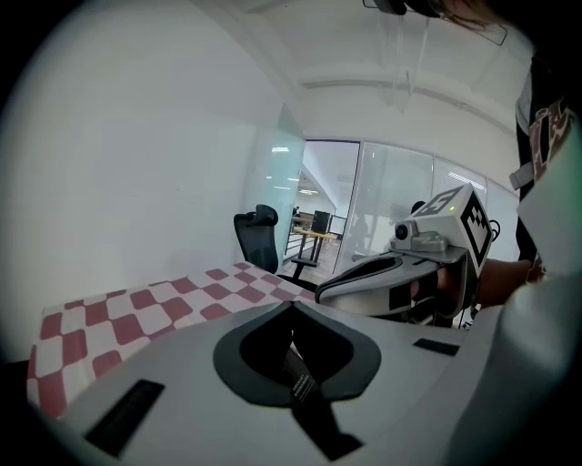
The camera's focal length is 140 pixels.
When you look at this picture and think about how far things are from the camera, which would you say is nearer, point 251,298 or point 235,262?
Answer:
point 251,298
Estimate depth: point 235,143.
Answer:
1.0 meters
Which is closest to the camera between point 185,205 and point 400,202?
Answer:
point 185,205
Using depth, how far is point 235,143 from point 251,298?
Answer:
1.2 meters
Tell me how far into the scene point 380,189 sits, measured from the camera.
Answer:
1.6 meters
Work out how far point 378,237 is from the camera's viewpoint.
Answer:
1.7 meters
